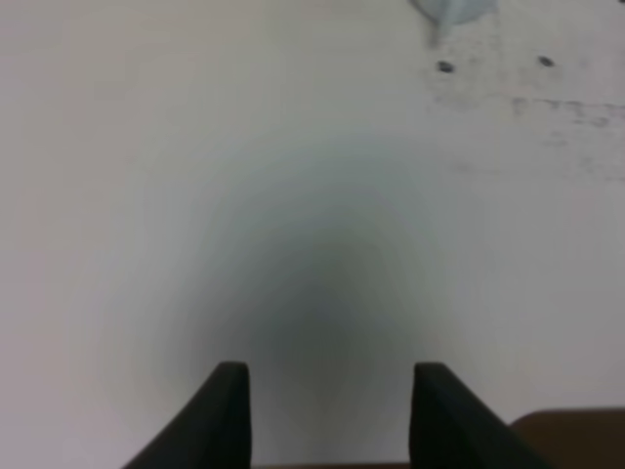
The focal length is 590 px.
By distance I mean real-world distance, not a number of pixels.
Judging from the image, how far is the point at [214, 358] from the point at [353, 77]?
The distance is about 20.1 centimeters.
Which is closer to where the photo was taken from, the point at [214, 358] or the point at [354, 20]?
The point at [214, 358] is in front.
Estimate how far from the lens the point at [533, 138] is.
The point at [533, 138] sits about 38.2 centimeters away.
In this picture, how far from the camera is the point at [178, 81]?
Its depth is about 38.0 centimeters.
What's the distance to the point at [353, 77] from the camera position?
The point at [353, 77] sits about 39.1 centimeters away.
